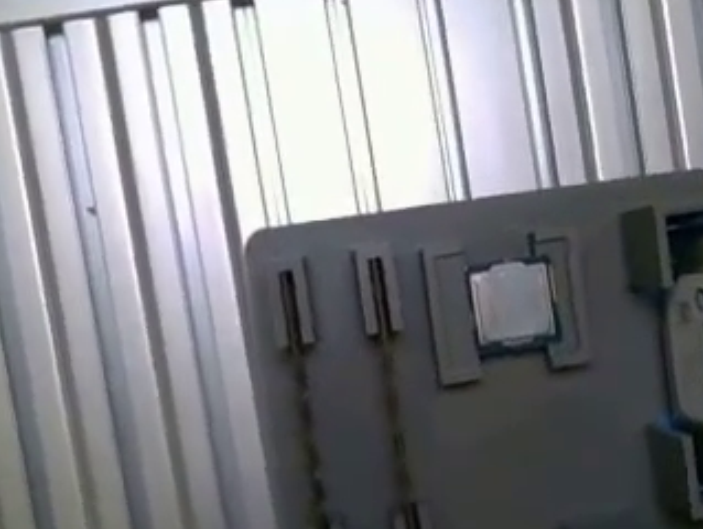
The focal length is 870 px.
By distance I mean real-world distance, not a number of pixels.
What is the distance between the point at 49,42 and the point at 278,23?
0.097 meters

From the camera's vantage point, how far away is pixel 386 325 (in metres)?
0.350

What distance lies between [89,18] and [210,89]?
2.28 inches

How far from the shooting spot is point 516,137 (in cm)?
37.9

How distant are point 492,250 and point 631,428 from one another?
0.098 m

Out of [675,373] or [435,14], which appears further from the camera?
[435,14]

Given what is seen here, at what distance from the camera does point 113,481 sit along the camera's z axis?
0.367 m

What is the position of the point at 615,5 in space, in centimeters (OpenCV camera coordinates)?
(11.5, -11.2, 38.5)

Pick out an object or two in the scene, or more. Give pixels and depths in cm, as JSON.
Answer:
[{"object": "holder", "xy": [547, 459], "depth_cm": 36.6}, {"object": "small silver processor chip", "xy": [510, 305], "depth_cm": 35.7}]

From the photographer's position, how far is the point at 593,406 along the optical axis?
36.7cm

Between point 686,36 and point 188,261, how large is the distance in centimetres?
23.6

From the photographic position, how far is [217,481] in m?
0.369

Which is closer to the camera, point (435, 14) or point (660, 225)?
point (660, 225)

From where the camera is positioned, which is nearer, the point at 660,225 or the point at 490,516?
the point at 660,225

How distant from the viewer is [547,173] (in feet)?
1.242

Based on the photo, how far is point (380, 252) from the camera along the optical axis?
346 mm

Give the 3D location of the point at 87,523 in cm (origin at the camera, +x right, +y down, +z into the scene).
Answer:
(-11.3, 11.1, 36.6)

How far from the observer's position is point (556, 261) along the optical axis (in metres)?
0.361
